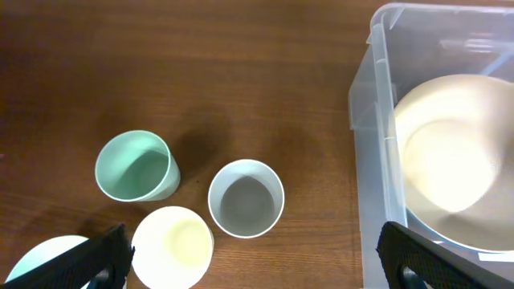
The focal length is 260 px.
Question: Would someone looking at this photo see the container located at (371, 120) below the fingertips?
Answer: No.

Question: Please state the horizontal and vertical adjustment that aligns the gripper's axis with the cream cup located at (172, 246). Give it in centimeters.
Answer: You'd move 10.3cm to the left and 17.7cm down.

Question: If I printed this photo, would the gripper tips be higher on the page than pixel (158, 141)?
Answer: No.

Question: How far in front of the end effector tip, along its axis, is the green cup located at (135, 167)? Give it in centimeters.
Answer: Roughly 21.8cm.

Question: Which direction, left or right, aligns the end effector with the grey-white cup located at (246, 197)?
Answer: Looks like left.

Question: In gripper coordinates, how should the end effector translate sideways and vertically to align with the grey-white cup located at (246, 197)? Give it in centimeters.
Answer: It's 1.4cm to the left and 13.9cm down.

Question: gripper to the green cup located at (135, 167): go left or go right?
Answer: My answer: left.

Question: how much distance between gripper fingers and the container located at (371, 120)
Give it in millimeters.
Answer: Something like 221mm.

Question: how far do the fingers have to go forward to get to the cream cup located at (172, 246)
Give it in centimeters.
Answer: Around 15.8cm to go.

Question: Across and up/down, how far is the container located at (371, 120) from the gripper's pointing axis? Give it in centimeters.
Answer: Go 12.0cm to the right and 2.4cm down.

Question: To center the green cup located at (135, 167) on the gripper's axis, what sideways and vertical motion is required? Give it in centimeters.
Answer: It's 15.7cm to the left and 10.1cm down.

